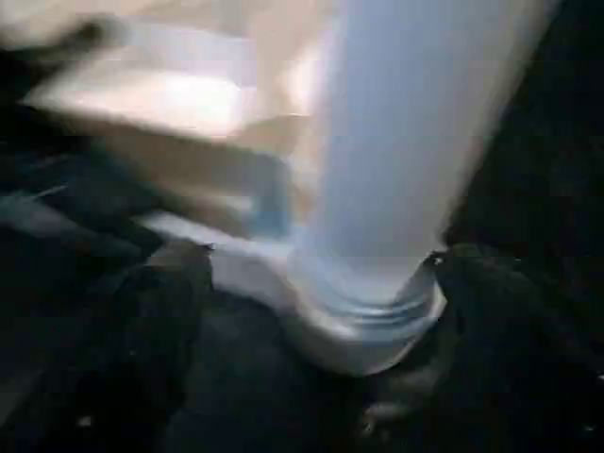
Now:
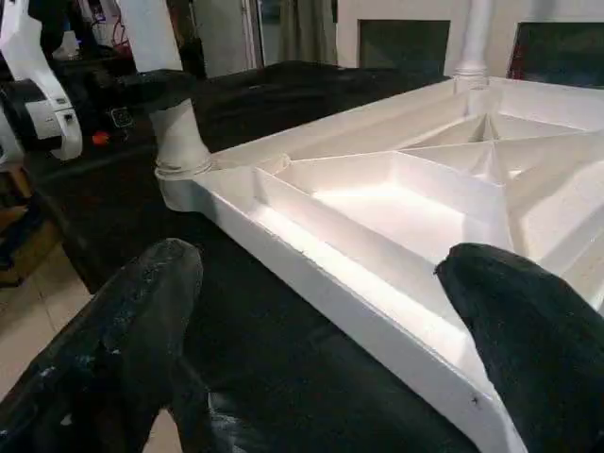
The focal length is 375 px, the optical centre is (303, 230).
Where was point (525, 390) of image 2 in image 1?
on the gripper
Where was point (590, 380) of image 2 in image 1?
on the gripper
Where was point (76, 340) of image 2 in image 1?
on the gripper
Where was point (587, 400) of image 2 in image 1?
on the gripper
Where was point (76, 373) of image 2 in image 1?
on the gripper
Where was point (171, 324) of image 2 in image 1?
on the gripper
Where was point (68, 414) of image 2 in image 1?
on the gripper
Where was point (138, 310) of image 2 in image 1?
on the gripper
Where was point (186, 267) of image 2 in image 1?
on the gripper
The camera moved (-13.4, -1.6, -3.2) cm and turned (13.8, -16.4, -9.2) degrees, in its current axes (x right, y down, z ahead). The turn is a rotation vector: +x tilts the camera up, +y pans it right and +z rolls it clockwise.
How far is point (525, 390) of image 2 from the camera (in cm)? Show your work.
Same point in image 1: it moves with the camera, so can't triangulate
Depth by eye ≈ 6.9 cm
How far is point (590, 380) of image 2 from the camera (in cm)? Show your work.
Same point in image 1: it moves with the camera, so can't triangulate
Depth by eye ≈ 5.9 cm
